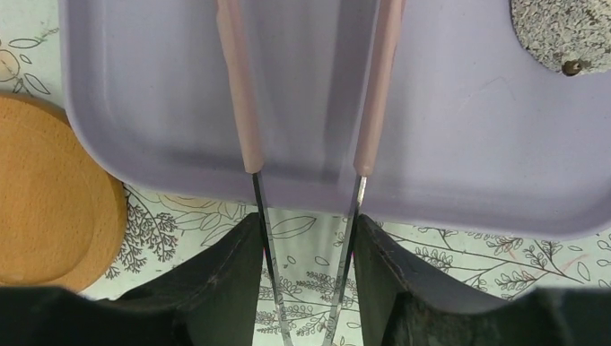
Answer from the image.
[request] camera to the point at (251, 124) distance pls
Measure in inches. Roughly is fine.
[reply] 5 inches
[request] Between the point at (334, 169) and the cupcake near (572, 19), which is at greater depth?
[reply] the point at (334, 169)
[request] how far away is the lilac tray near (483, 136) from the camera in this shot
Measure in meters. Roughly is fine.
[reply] 0.15 meters
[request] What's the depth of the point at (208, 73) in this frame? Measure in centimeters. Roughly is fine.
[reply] 15 centimeters
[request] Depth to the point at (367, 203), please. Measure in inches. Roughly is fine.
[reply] 6 inches
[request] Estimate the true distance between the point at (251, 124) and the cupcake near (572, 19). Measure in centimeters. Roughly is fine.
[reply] 11 centimeters
